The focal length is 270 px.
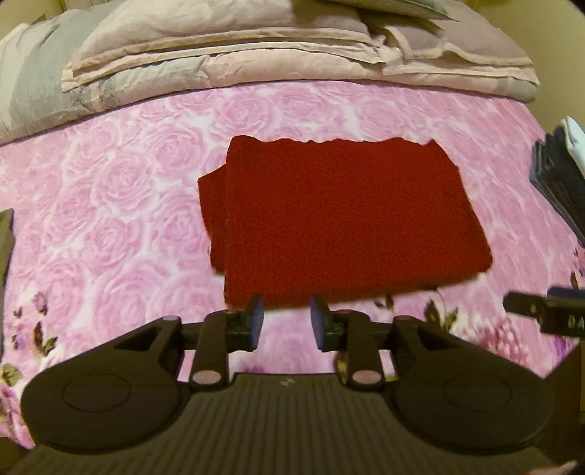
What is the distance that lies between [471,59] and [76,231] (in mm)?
994

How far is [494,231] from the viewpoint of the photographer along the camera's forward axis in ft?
1.389

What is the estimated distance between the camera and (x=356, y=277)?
33.3cm

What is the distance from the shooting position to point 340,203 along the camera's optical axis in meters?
0.389

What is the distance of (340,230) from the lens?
0.366 meters

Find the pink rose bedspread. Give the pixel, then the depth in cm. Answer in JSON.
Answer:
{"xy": [121, 190], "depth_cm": 41.9}

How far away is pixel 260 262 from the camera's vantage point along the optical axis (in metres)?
0.335

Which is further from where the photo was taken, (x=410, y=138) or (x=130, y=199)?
(x=410, y=138)

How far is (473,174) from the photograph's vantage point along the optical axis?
0.481 metres

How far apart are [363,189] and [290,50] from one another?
0.348 m

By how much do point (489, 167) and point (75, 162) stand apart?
35.93 inches

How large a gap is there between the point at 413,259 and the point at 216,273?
271 millimetres

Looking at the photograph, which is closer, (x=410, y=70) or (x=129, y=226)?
(x=129, y=226)

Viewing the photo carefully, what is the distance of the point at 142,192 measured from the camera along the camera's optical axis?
41.8 centimetres

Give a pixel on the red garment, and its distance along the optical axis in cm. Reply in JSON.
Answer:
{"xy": [340, 219], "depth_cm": 37.5}

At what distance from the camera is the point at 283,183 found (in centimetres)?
40.2

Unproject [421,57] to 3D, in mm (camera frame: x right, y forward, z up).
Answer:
(322, 510, 424)

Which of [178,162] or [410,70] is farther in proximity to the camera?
[410,70]

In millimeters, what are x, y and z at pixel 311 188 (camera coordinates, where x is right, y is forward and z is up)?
(34, 400, 65)
